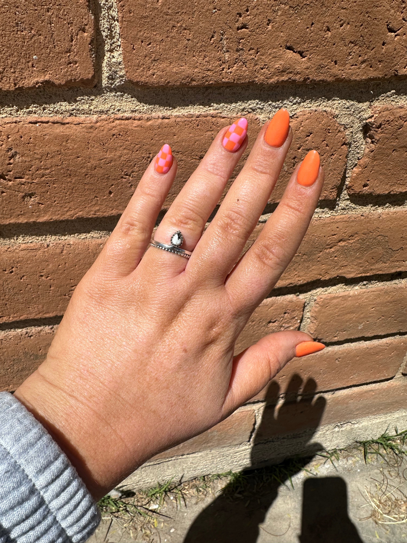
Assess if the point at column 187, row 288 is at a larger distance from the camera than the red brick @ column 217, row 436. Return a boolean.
False
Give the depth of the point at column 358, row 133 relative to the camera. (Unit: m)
It's roughly 0.489 m from the lens.
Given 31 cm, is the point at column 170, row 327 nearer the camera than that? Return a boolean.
False
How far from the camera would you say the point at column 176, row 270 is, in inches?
About 17.3 in from the camera.
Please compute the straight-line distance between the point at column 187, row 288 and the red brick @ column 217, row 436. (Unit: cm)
Best guess: 33.9 cm.
